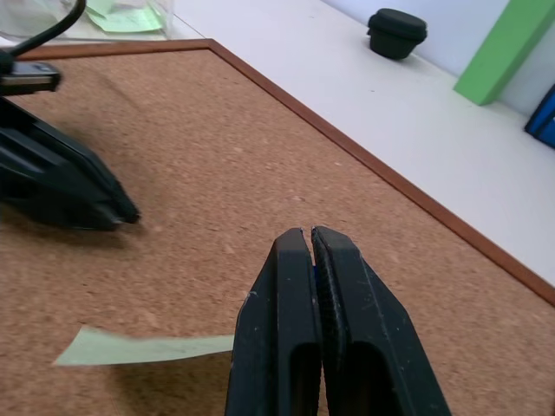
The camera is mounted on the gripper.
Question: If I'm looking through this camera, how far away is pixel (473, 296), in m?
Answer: Around 0.19 meters.

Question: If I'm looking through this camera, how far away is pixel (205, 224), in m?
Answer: Around 0.17 meters.

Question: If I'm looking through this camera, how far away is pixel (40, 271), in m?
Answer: Around 0.13 meters.

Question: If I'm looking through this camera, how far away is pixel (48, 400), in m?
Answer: Around 0.11 meters.

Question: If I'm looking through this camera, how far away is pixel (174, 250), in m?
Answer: Around 0.16 meters.

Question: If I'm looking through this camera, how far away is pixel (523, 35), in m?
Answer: Around 0.43 meters.

